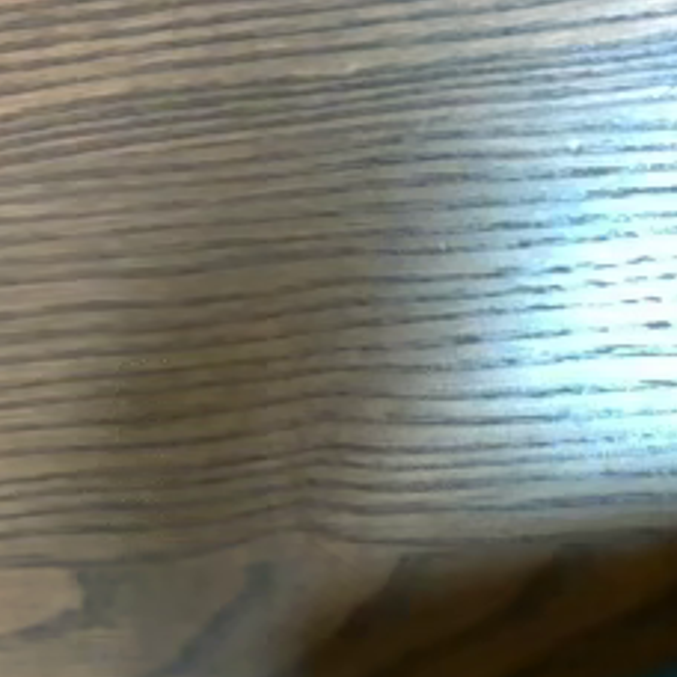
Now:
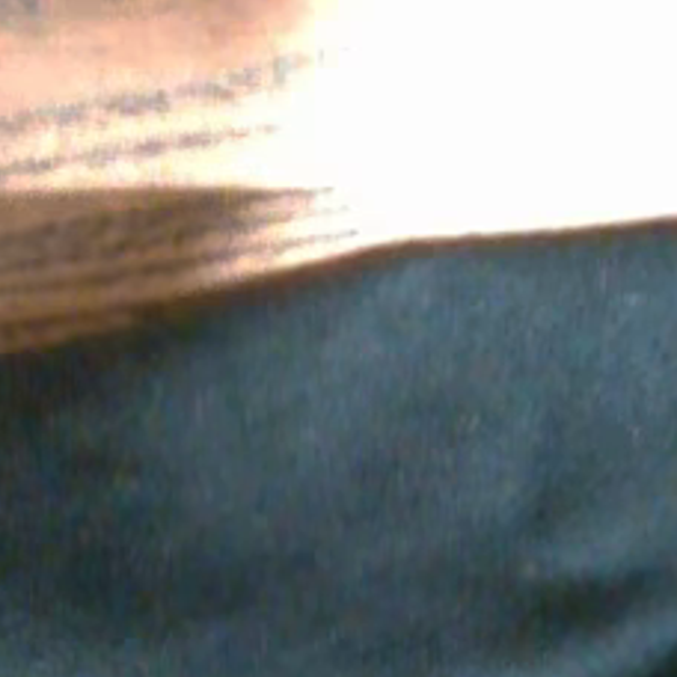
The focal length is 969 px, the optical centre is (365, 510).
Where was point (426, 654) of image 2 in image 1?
out of view
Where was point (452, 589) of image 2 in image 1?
out of view
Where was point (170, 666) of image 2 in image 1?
out of view
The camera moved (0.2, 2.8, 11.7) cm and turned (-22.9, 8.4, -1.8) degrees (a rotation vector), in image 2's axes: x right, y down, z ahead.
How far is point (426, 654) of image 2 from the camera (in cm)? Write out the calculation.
Match in image 1: out of view, so can't triangulate
Estimated depth ≈ 12.7 cm
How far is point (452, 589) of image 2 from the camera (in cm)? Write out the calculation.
Match in image 1: out of view, so can't triangulate
Estimated depth ≈ 12.4 cm
